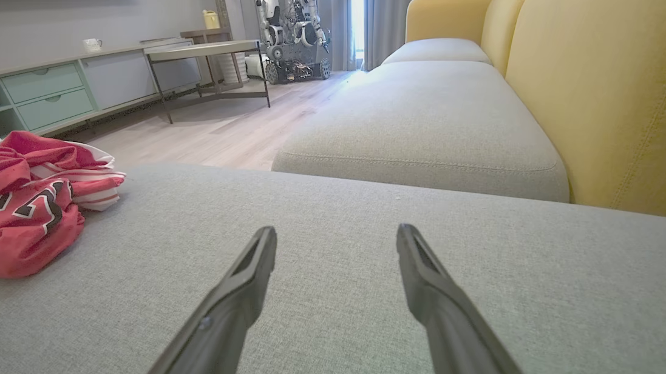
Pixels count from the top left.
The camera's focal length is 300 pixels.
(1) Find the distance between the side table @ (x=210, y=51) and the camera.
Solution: Approx. 80.6in
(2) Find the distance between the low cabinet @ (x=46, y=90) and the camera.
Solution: Approx. 66.1in
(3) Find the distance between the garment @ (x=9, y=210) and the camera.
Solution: Approx. 10.8in
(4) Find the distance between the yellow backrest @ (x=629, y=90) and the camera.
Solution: Approx. 15.7in
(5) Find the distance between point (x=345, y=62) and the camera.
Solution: Approx. 144.5in
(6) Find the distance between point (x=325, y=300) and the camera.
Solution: Approx. 8.3in
